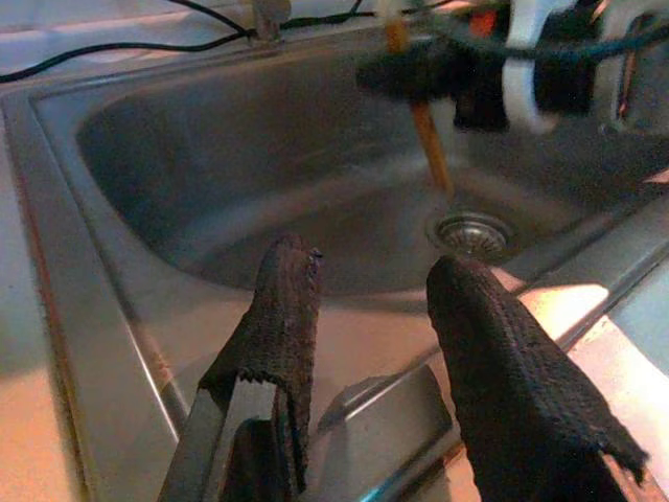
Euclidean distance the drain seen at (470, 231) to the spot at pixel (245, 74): 307 mm
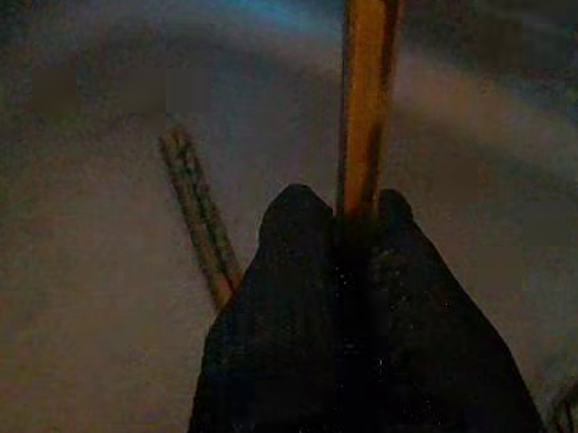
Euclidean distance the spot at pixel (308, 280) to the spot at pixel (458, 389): 21 mm
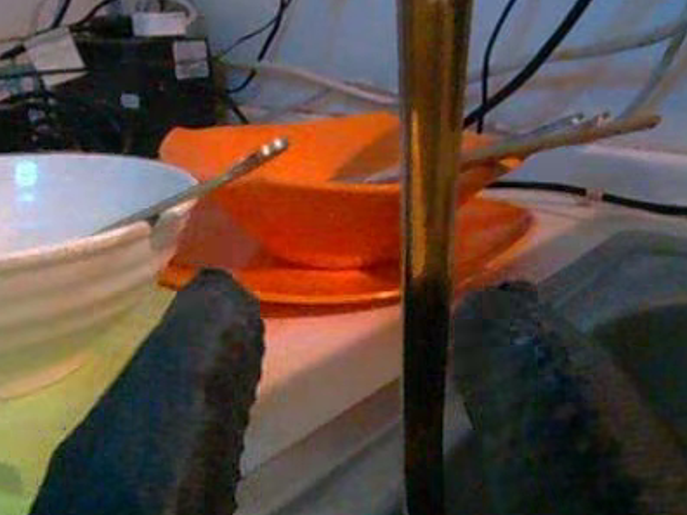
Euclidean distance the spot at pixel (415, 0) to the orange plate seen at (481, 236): 286 mm
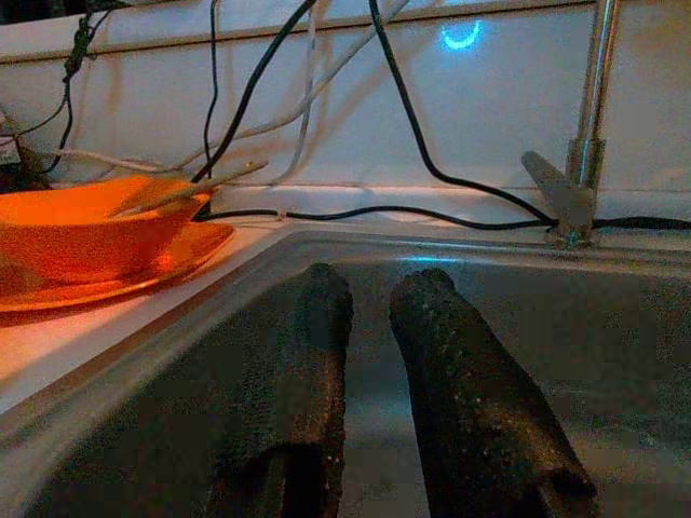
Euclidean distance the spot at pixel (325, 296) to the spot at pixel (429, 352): 23 mm
